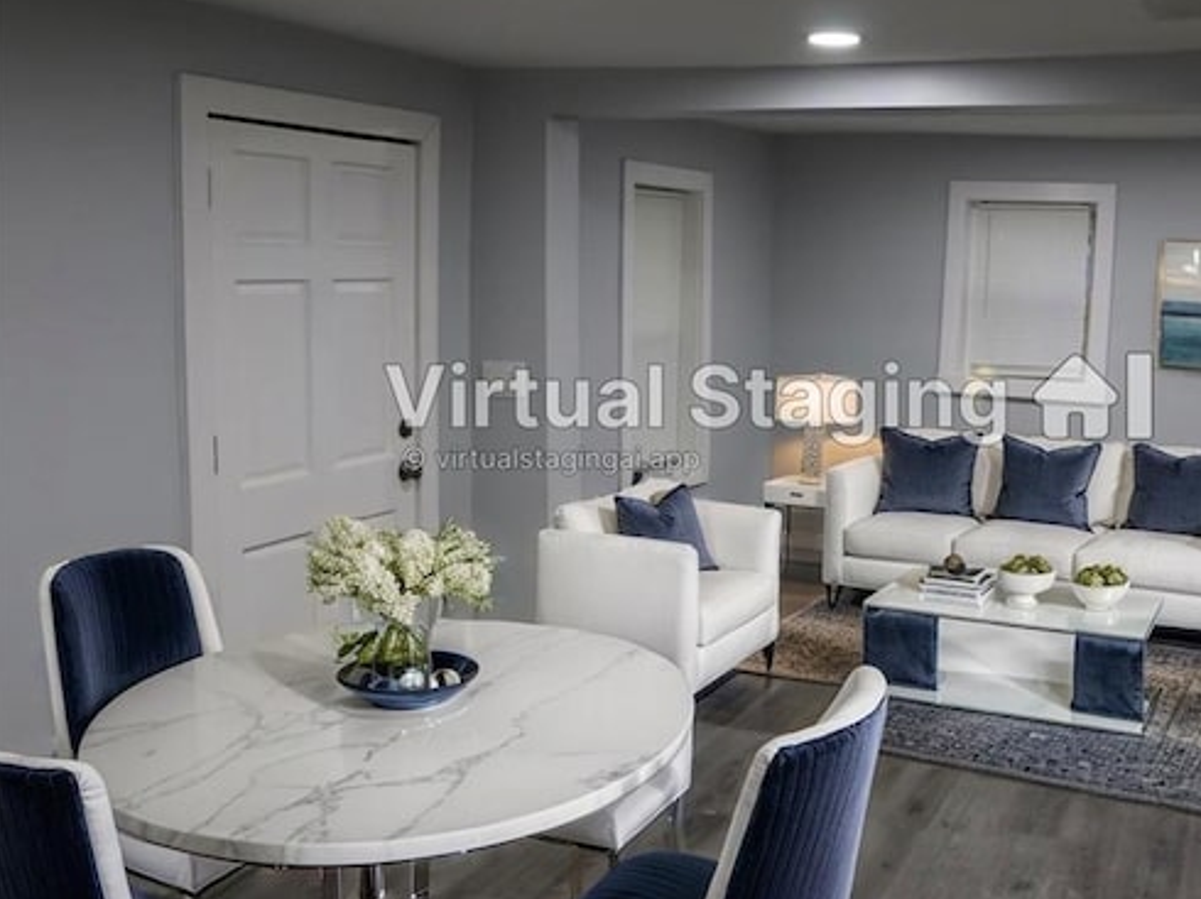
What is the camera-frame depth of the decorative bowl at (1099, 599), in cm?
475.4
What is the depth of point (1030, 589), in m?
4.809
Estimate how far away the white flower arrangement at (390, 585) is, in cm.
245.1
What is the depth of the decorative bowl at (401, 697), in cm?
241.2
